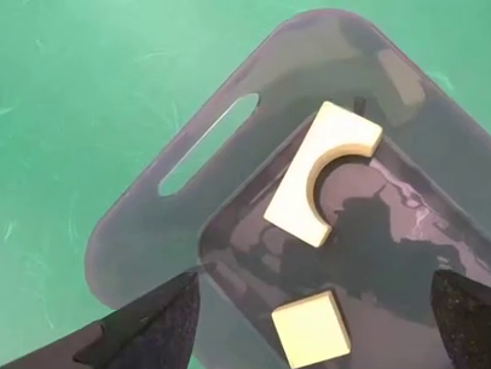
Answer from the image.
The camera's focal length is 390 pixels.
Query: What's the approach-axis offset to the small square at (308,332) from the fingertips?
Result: 2.4 in ahead.
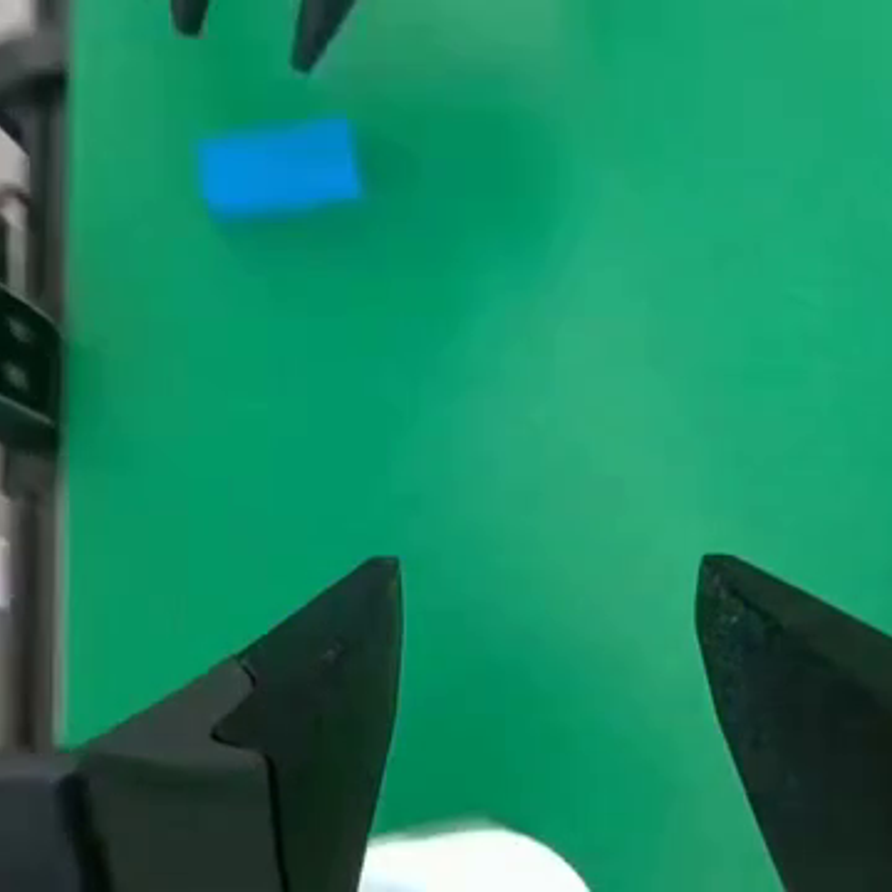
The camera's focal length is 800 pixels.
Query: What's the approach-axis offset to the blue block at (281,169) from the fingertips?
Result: 9.0 in ahead.
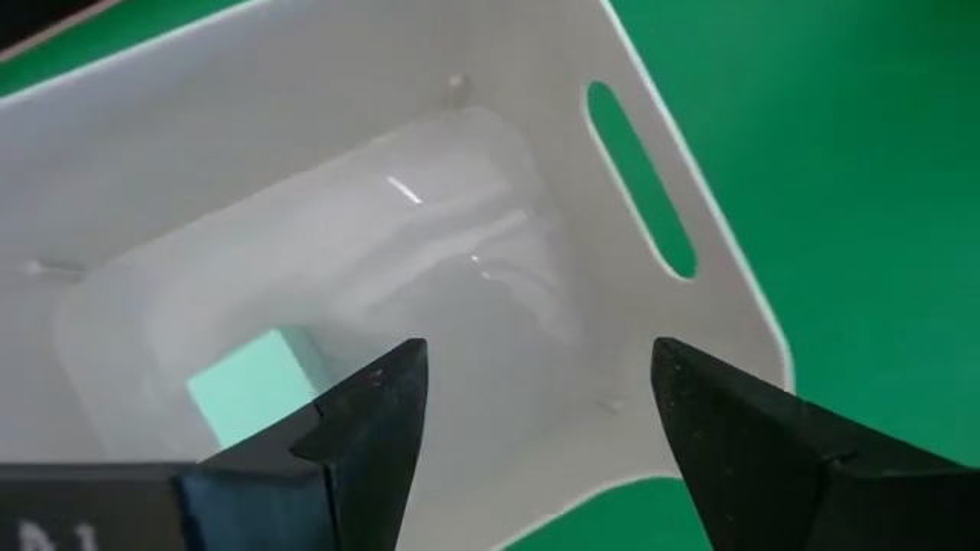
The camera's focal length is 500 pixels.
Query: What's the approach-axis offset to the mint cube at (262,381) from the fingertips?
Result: 1.1 in ahead.
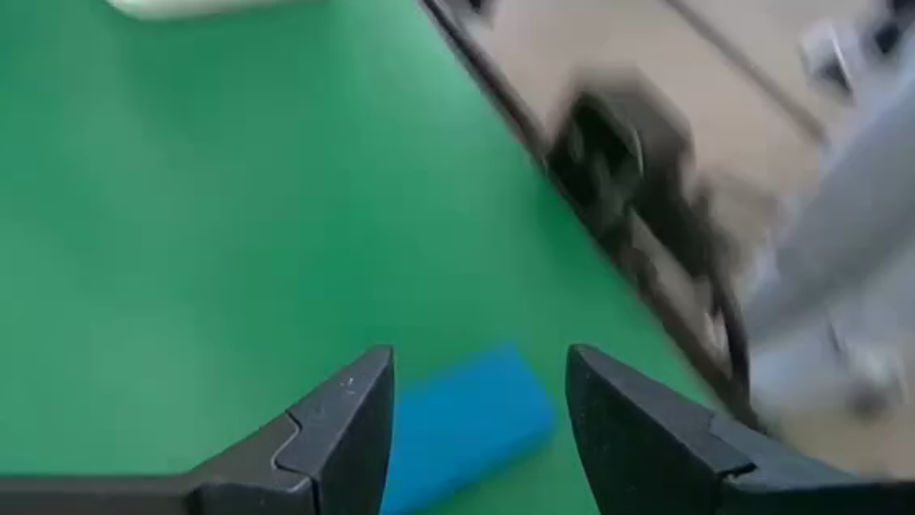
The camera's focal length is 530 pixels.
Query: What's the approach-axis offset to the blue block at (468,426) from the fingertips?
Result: 1.3 in ahead.
